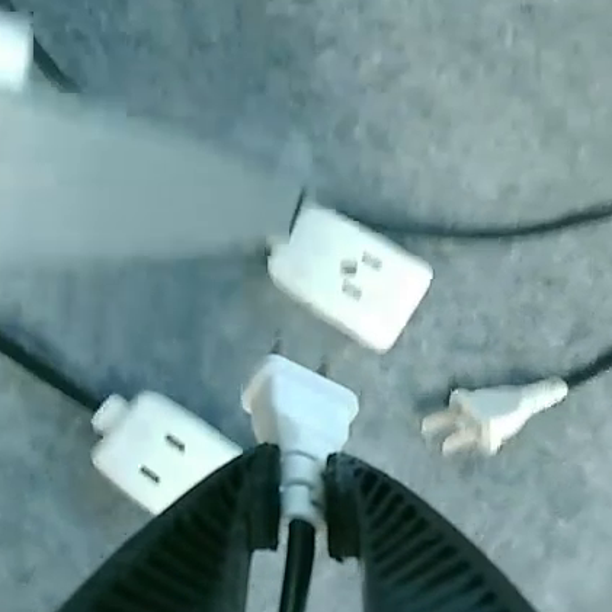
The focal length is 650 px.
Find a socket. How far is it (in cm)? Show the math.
Location: (351, 278)
Edges: (318, 318), (372, 231)
Size in the image = sqrt((372 - 318)^2 + (318 - 231)^2) = 102 px
Actual size: about 3.3 cm
Distance = focal length * actual size / size in the image = 650 * 3.3 / 102 = 21.0 cm
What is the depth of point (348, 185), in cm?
23.8
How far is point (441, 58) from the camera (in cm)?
25.1
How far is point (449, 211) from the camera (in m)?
0.24
